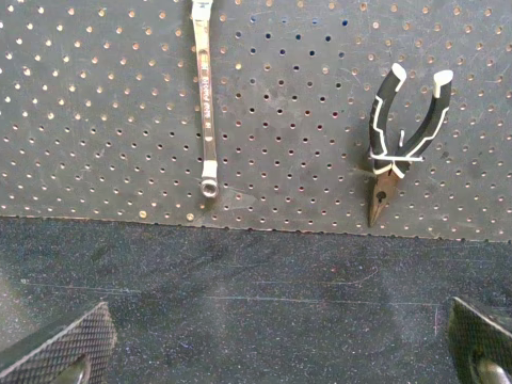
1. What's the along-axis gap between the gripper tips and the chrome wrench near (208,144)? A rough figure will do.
25cm
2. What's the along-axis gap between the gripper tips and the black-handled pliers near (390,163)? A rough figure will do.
23cm
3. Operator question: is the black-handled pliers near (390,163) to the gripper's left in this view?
nope
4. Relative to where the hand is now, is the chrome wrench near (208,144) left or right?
left
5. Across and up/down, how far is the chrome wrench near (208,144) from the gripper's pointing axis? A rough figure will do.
8cm left / 3cm down
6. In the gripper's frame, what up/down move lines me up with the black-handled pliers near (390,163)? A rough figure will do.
4cm down
